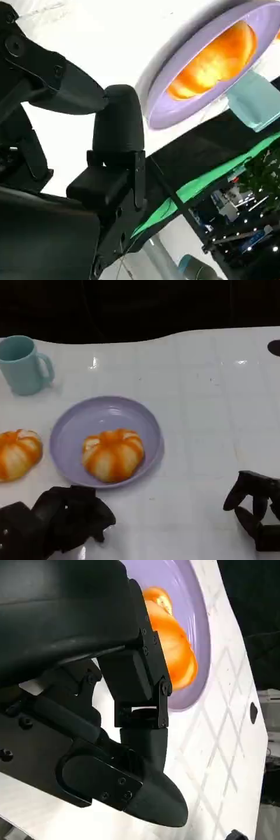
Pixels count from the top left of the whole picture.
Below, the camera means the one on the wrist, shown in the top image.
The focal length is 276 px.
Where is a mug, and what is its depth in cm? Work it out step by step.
Pixel: (258, 101)
Edge pixels: (239, 119), (273, 85)
Apparent size = √((273 - 239)² + (119 - 85)²) = 48 px
Real size ≈ 8.2 cm
Distance = focal length × real size / apparent size = 276 × 8.2 / 48 = 47.1 cm
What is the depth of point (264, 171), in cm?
396.8
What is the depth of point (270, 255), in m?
4.75
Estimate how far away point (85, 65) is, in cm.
21.4
